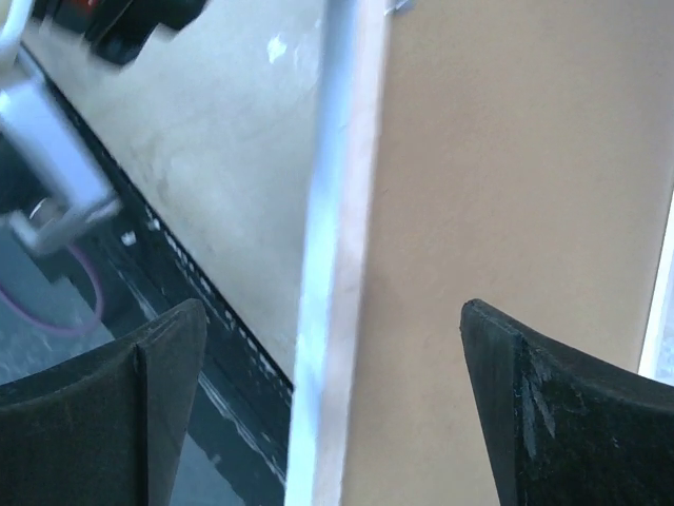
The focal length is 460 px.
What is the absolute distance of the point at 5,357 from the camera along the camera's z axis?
1.518 ft

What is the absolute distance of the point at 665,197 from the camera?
36.2 cm

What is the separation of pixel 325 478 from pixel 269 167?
29.3cm

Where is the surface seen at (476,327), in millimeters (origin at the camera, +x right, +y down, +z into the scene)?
(40, 22, 132)

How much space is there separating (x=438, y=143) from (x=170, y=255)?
318mm

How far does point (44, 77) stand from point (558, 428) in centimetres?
51.1

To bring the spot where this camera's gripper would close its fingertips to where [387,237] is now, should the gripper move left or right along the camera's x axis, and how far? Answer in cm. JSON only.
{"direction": "right", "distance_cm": 2.1}

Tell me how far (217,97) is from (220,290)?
0.576 ft

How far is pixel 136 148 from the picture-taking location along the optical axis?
427 millimetres

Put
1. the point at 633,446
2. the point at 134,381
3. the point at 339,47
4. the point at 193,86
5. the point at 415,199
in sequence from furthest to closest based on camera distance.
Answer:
1. the point at 193,86
2. the point at 415,199
3. the point at 339,47
4. the point at 134,381
5. the point at 633,446

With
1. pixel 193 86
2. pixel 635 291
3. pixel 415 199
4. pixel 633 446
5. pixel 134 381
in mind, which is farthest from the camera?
pixel 193 86

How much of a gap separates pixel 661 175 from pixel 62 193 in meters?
0.40

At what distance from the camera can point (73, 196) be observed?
0.11 m

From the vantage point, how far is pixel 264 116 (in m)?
0.41

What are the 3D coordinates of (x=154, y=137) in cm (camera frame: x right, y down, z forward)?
(-16.9, -10.6, 42.3)

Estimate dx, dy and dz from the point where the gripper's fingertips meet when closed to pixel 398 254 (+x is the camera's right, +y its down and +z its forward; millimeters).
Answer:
(26, -17, 34)

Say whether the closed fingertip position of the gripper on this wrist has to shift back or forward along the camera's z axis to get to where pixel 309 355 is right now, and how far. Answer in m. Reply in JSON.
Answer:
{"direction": "forward", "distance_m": 0.021}

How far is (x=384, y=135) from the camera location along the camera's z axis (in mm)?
170

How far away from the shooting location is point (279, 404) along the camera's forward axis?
1.426 feet

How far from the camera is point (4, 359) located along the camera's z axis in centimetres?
46.3

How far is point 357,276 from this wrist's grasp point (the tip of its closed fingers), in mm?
23

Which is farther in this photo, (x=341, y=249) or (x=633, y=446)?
(x=341, y=249)

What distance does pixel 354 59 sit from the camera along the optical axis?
0.500ft

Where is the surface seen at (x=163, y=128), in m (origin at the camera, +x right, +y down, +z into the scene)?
(-0.159, -0.115, 0.421)

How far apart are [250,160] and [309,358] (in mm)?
280

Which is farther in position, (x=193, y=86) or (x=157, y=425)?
(x=193, y=86)

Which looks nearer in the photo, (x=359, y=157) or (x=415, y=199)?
(x=359, y=157)
